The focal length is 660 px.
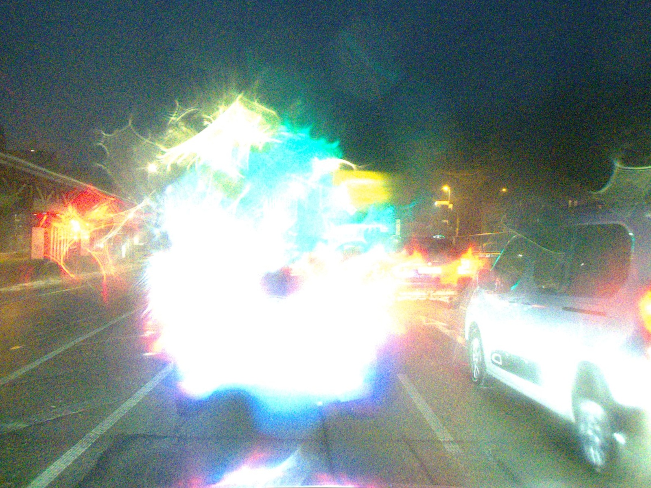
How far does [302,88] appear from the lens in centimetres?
523

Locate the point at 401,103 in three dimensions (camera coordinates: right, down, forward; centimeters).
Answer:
(549, -965, 4752)

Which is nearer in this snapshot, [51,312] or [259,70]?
[259,70]

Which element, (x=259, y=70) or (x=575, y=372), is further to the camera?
(x=259, y=70)

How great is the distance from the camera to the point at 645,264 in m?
3.79

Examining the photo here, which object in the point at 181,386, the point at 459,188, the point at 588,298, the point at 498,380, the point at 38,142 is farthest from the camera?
the point at 38,142

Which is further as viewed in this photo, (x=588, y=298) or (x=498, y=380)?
(x=498, y=380)

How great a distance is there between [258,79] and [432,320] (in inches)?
419

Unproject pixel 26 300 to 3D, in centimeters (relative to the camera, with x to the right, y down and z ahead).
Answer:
(-799, 144, 1747)

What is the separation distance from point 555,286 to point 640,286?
147 cm

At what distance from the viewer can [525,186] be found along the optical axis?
36694mm

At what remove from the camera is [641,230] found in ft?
13.3

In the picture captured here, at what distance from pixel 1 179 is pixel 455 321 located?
20.3m

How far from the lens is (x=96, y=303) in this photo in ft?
55.7

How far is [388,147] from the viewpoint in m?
48.2

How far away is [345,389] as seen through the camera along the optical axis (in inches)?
208

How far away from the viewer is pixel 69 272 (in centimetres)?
2846

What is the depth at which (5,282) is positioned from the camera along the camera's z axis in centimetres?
2207

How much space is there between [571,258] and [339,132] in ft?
143

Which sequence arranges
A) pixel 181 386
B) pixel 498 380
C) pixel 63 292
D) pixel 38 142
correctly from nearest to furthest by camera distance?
1. pixel 181 386
2. pixel 498 380
3. pixel 63 292
4. pixel 38 142

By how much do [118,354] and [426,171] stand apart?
4091cm

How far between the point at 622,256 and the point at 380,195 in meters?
44.9

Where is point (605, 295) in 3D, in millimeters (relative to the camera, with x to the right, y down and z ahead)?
(1890, 332, 4468)
